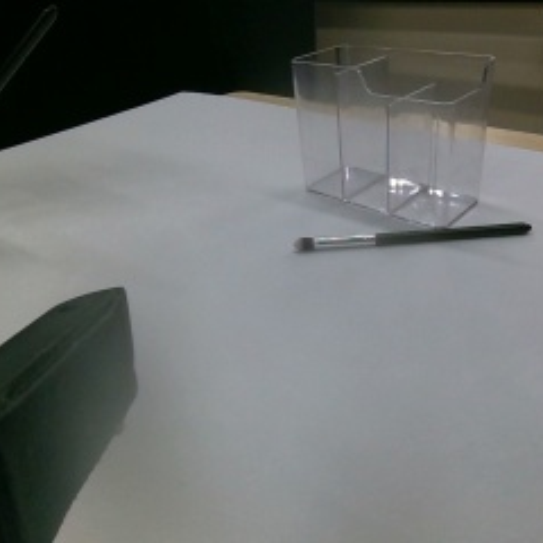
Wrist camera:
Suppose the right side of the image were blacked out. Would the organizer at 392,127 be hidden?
yes

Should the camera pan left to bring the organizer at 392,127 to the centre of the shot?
no

